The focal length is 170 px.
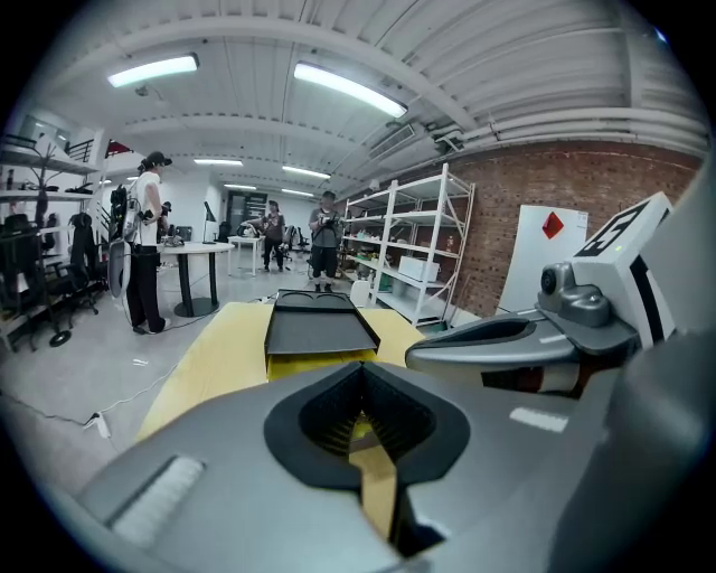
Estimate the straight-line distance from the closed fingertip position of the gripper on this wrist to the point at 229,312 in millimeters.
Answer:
1772

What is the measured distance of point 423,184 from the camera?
628.8cm

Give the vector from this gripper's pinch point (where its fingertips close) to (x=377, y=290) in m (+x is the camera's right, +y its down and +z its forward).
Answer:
(0.746, 0.239, 8.981)

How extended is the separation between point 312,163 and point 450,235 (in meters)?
12.85

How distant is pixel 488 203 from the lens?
5675 mm

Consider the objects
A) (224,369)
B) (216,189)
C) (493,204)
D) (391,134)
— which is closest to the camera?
(224,369)

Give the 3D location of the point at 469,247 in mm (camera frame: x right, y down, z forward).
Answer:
(4621, -1628, 6634)

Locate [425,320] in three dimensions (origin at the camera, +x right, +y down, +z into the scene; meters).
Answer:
(2.756, 1.587, 7.193)

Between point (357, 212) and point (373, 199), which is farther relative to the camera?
point (357, 212)

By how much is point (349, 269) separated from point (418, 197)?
794.6 centimetres

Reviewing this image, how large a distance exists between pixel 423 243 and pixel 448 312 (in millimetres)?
3751

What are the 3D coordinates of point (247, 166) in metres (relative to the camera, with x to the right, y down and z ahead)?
(-10.958, -11.268, 12.207)

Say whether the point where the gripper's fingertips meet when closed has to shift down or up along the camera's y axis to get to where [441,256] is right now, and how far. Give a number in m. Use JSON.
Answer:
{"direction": "up", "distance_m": 1.435}

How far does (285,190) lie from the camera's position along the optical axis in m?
16.92

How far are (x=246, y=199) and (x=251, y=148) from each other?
885.6cm

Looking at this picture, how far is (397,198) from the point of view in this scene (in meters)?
9.16

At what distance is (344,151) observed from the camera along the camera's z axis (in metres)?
10.10

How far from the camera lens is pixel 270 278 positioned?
1021.3 centimetres

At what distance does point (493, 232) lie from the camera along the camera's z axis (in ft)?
18.48

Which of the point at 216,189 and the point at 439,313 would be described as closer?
the point at 439,313

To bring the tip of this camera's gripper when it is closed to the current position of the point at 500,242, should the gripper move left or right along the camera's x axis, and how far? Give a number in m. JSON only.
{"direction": "right", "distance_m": 5.304}

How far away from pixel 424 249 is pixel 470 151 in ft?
18.22

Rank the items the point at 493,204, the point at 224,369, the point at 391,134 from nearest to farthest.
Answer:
the point at 224,369
the point at 493,204
the point at 391,134

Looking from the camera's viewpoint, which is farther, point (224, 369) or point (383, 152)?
point (383, 152)

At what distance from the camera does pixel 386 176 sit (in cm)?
1134.6

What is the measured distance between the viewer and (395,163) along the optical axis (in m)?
9.26

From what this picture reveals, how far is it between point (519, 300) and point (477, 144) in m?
6.49
